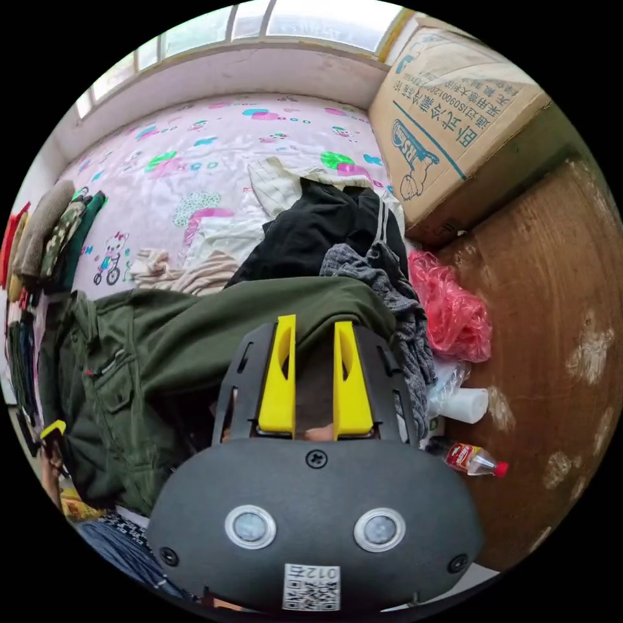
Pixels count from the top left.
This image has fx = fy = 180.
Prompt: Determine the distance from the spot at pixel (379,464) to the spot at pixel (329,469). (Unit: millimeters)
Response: 15 mm

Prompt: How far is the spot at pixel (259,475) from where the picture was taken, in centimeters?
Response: 3.9 cm

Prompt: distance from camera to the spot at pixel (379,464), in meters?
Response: 0.042 m

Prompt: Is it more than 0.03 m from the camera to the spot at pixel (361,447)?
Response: yes

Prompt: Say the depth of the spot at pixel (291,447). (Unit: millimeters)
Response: 47 mm

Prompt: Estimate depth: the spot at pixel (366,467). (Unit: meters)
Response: 0.042 m

